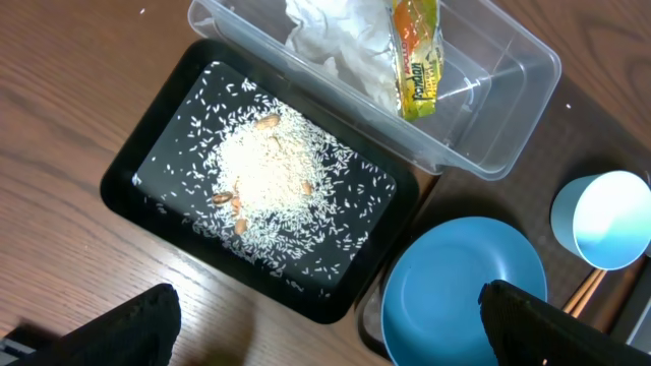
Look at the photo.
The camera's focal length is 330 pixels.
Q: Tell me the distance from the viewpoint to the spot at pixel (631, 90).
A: 0.44 m
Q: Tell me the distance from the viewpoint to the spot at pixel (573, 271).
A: 0.44 m
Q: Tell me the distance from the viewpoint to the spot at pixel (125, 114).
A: 0.33 m
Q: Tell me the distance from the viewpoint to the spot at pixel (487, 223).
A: 0.38 m
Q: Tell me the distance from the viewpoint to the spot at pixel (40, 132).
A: 0.32 m
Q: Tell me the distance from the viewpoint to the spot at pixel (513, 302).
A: 0.08 m
